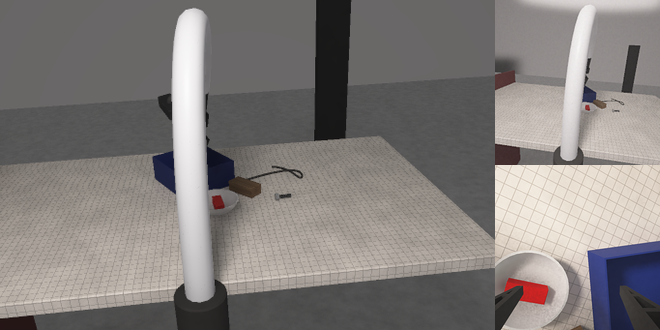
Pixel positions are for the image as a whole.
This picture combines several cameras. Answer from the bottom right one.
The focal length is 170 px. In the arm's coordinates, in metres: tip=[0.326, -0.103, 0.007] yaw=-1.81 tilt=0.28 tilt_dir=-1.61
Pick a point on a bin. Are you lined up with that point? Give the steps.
Bin: at (654, 280)
Where the gripper would land: (553, 261)
Error right in the image: about 0.177 m
Error up in the image: about -0.047 m
Image right, in the arm's axes = (cos(yaw), sin(yaw)) = (cos(-1.81), sin(-1.81)) = (-0.237, -0.972)
Image up, in the arm's axes = (-sin(yaw), cos(yaw)) = (0.972, -0.237)
Move = error right * image right + error up * image up = 0.177 * (-0.237, -0.972) + (-0.047) * (0.972, -0.237) = (-0.088, -0.161) m
Goal = tip + move = (0.326, -0.103) + (-0.088, -0.161) = (0.238, -0.264) m
Distance to move = sqrt((-0.088)^2 + (-0.161)^2) = 0.183 m
Lined up (within 0.02 m)? 0.183 >= 0.02, so no
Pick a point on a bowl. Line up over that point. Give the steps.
Bowl: at (532, 272)
Where the gripper would land: (553, 261)
Error right in the image: about -0.028 m
Error up in the image: about -0.020 m
Image right, in the arm's axes = (cos(yaw), sin(yaw)) = (cos(-1.81), sin(-1.81)) = (-0.237, -0.972)
Image up, in the arm's axes = (-sin(yaw), cos(yaw)) = (0.972, -0.237)
Move = error right * image right + error up * image up = -0.028 * (-0.237, -0.972) + (-0.020) * (0.972, -0.237) = (-0.013, 0.032) m
Goal = tip + move = (0.326, -0.103) + (-0.013, 0.032) = (0.313, -0.071) m
Distance to move = sqrt((-0.013)^2 + 0.032^2) = 0.035 m
Lined up before moving (within 0.02 m)? 0.035 >= 0.02, so no
